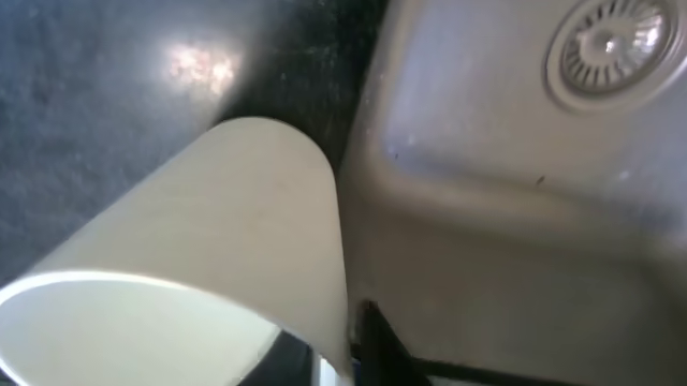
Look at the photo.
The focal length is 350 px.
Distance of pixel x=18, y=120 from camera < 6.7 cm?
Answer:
no
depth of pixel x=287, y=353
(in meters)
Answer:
0.065 m
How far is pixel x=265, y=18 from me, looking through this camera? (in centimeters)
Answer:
11.2 cm
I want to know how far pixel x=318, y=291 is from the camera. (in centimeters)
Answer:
8.2 cm
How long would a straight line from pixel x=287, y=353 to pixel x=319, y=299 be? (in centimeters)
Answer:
1.7 cm
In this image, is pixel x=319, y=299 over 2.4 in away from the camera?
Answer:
yes
